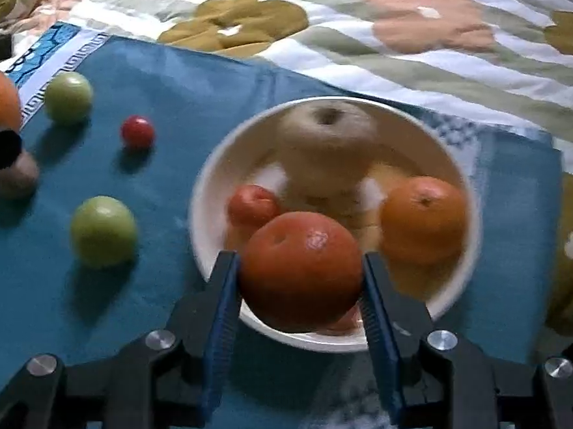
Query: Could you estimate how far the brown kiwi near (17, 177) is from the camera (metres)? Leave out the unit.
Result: 0.297
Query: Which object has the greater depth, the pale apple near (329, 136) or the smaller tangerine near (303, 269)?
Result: pale apple
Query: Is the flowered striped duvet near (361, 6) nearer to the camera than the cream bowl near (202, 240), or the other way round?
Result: cream bowl
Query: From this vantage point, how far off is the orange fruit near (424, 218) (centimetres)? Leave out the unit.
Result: 23.7
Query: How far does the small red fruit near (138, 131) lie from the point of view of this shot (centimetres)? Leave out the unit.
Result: 33.0
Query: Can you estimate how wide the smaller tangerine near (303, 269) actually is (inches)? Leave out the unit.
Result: 1.3
